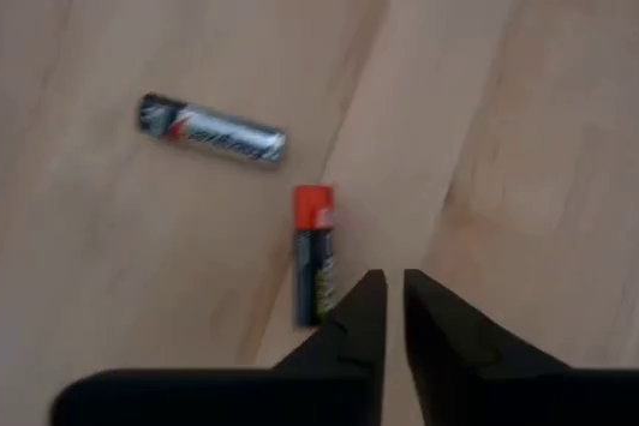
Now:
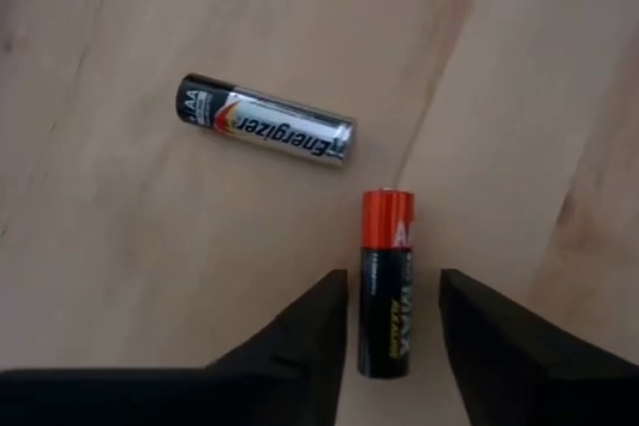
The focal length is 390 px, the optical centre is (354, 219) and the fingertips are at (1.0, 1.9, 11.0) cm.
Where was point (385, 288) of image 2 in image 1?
[312, 259]
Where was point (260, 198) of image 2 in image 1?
[208, 195]
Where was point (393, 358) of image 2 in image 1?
[319, 314]
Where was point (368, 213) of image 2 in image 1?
[298, 202]
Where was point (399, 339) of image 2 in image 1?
[323, 299]
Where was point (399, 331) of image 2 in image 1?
[323, 294]
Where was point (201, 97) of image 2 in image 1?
[158, 113]
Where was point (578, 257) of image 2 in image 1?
[460, 229]
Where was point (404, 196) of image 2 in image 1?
[325, 189]
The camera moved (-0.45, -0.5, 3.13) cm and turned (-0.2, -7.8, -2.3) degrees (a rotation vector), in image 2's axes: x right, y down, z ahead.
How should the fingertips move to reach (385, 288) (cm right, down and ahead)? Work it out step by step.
In image 1: (312, 259)
Lens distortion: small
Without the rotation = (312, 259) rotated by (0.2, 7.8, 2.3) degrees = (364, 257)
Disparity in y = 257 - 288 = -31 px
Pixels from centre = 257 - 219 = 38 px
Depth = (focal length × move down - pixels from centre × move ahead) / disparity = (390 × (-0.5) - 38 × 3.13) / (-31) = (-195 - 118.94) / (-31) = -313.94 / (-31) = 10.1 cm
Right of the camera = (x - centre x) × depth / focal length = (385 - 354) × 10.1 / 390 = 0.8 cm
Down from the camera = (y - centre y) × depth / focal length = (288 - 219) × 10.1 / 390 = 1.8 cm
Offset = (right, down, depth) - fingertips = (0.8, 1.8, 10.1) - (1.0, 1.9, 11.0) = (-0.2, -0.1, -0.9) cm
Would closing now pinch that exact spot? yes
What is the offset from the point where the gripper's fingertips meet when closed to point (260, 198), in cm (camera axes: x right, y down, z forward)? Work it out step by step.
In image 1: (208, 195)
Lens distortion: small
Without the rotation = (208, 195) rotated by (0.2, 7.8, 2.3) degrees = (267, 190)
Disparity in y = 190 - 198 = -8 px, too small to triangulate
Estimated depth ≈ 11.5 cm
Right of the camera = (x - centre x) × depth / focal length = (260 - 354) × 11.5 / 390 = -2.8 cm
Down from the camera = (y - centre y) × depth / focal length = (198 - 219) × 11.5 / 390 = -0.6 cm
Offset = (right, down, depth) - fingertips = (-2.8, -0.6, 11.5) - (1.0, 1.9, 11.0) = (-3.8, -2.5, 0.5) cm
Would closing now pinch that exact spot? no
